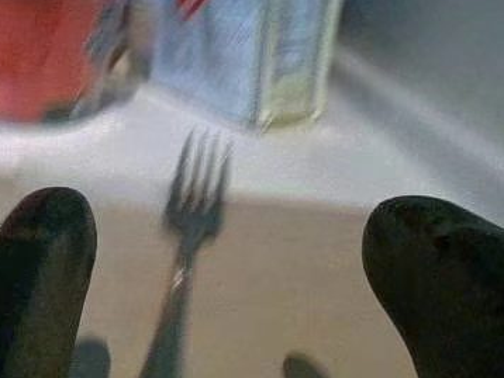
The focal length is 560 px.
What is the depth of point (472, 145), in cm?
31.2
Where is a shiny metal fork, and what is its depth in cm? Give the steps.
Location: (194, 210)
Edge pixels: (165, 208), (223, 219)
Span in the image = √((223 - 165)² + (219 - 208)²) = 59 px
Physical span ≈ 2.6 cm
Depth = focal length × physical span / span in the image = 560 × 2.6 / 59 = 24.7 cm
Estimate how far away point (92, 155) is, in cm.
29.5
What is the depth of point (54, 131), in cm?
31.8
